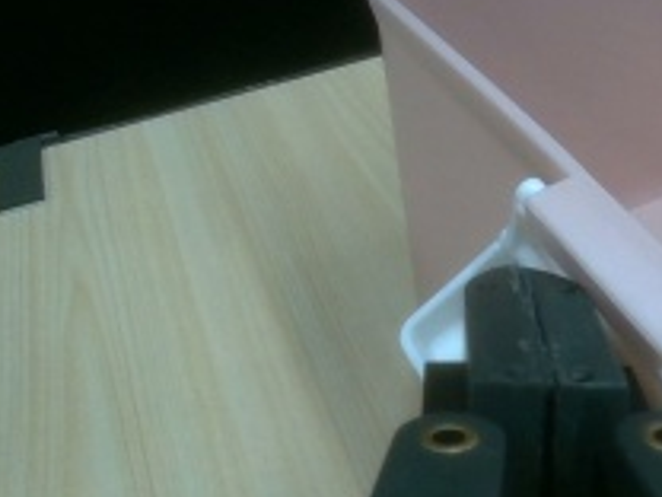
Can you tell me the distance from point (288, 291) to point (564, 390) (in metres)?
0.198

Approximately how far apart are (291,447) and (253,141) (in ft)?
0.518

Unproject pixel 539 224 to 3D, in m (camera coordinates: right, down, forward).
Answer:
(0.025, -0.003, 0.081)

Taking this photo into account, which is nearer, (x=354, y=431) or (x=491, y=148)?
(x=491, y=148)

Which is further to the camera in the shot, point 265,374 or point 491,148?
point 265,374

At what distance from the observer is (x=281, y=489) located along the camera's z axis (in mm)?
207

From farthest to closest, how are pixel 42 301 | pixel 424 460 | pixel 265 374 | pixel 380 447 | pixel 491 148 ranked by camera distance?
pixel 42 301 → pixel 265 374 → pixel 380 447 → pixel 491 148 → pixel 424 460

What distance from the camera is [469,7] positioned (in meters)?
0.182

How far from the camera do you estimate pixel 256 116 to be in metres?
0.340

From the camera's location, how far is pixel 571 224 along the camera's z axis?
3.34 inches

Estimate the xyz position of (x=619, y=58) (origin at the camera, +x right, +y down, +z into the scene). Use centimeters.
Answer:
(9.1, -6.1, 21.1)

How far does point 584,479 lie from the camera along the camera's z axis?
0.069 m

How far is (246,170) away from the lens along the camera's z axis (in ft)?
1.029

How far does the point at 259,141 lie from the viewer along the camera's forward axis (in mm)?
327

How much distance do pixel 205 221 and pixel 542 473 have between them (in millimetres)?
238

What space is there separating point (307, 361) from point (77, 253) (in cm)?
11.1

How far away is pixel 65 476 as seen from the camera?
22.3 cm

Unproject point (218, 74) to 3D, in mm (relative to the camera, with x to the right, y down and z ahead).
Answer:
(-67, -107, 455)

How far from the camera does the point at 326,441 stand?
0.215m

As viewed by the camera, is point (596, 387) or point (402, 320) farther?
point (402, 320)

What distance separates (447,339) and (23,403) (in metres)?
0.194

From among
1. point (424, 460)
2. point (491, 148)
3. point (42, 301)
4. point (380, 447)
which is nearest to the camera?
point (424, 460)

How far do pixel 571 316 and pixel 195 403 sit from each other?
177mm
